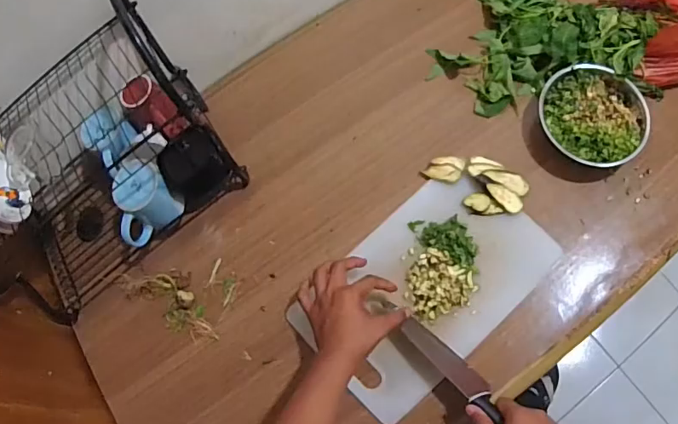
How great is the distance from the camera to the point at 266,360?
30.23 inches

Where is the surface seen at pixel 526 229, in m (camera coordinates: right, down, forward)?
(0.278, 0.028, 0.747)

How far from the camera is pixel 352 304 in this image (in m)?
0.661

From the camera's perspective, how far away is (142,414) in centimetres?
76.8

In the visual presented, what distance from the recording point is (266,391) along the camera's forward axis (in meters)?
0.746

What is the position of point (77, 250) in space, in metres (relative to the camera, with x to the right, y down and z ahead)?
(-0.480, 0.073, 0.868)

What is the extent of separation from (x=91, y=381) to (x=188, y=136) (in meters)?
0.432

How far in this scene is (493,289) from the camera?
732 mm

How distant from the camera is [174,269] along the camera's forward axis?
826 millimetres

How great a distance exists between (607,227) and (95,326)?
33.99 inches

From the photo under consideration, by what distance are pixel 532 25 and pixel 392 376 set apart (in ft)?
1.997

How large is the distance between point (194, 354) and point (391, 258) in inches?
13.68

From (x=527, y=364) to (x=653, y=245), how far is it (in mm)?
273

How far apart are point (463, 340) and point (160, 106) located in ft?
1.911

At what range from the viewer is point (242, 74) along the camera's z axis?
94.2 centimetres

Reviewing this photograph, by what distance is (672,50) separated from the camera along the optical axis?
702 millimetres

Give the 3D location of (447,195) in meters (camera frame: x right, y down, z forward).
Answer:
(0.163, -0.024, 0.779)

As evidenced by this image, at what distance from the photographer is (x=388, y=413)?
70.6cm
